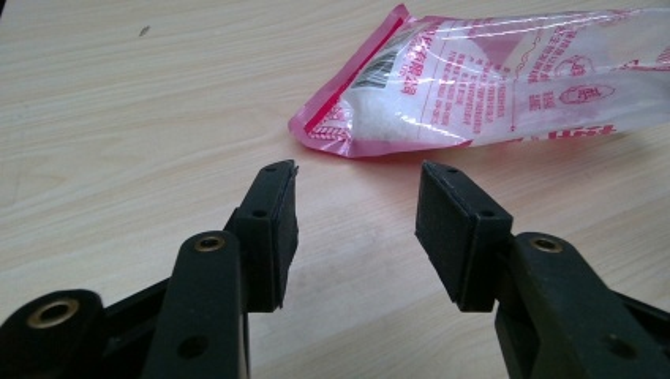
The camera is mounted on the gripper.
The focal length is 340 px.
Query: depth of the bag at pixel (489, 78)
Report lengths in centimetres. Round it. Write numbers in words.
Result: Nineteen centimetres.
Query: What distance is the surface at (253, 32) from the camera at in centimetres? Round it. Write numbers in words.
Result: Twenty-eight centimetres.
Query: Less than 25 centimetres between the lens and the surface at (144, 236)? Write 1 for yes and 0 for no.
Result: 1
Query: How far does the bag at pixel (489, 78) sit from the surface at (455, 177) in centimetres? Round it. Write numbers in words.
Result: Twelve centimetres.
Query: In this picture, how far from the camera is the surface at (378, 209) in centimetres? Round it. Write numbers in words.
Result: Eighteen centimetres.
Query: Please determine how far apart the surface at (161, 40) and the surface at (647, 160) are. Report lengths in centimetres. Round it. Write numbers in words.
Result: Thirty-five centimetres.
